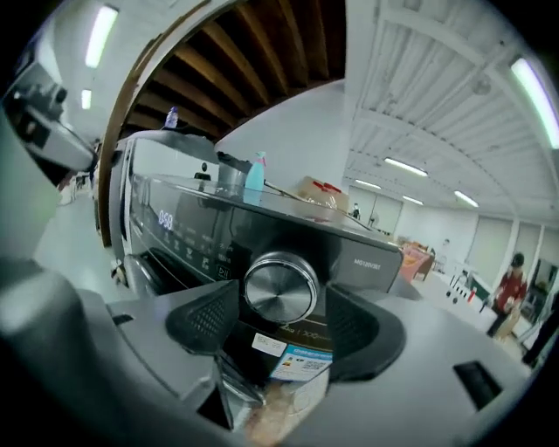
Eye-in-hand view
The estimated depth of the dial near 281,289 from the camera is 9.8 centimetres.
Comparing how far the spot at 215,106 and the spot at 263,282 are from the camera, the farther is the spot at 215,106.
From the viewpoint of this photo, the spot at 247,120 is 148.7 centimetres away.
The range from the camera to the spot at 241,103 is 124.2 centimetres.
The distance between the lens and the spot at 250,202 is 12.7 centimetres.
The estimated depth of the spot at 215,144 from the camera is 168.6 centimetres.
The dial near 281,289 lies at a distance from the spot at 215,144 of about 219.6 centimetres.
